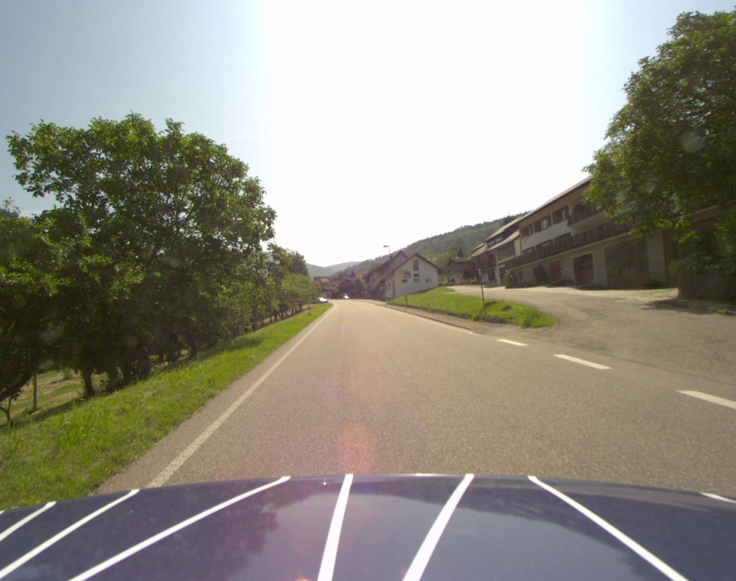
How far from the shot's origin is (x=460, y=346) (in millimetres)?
10819

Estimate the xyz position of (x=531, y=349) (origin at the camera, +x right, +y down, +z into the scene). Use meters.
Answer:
(4.36, 1.61, 9.81)

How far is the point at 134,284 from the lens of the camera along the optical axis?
715cm

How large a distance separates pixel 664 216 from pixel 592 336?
13.4 m

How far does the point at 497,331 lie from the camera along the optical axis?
13.9 metres

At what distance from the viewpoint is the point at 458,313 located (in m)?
21.0

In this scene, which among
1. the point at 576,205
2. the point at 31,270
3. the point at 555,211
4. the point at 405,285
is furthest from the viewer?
the point at 405,285

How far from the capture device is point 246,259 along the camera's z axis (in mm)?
11893

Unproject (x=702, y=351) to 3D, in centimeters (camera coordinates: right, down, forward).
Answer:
(697, 129, 784)

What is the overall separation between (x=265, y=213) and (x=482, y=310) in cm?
1168

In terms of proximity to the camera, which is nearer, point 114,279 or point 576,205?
point 114,279

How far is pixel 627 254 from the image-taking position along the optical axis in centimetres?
2775

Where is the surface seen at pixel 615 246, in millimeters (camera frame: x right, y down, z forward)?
(19113, -3393, 28785)

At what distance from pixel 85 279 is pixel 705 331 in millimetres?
14450

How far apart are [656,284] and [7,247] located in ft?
104

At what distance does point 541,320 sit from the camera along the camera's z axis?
13594 mm

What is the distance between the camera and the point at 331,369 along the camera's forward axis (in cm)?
809

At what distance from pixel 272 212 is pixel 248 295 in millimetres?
3487

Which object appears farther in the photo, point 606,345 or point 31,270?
point 606,345

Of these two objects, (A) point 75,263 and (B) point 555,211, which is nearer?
(A) point 75,263

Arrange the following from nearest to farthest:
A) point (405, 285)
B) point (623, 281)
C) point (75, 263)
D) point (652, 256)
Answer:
point (75, 263) → point (652, 256) → point (623, 281) → point (405, 285)

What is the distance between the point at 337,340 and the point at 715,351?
9.85 m

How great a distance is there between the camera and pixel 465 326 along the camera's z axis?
54.5ft
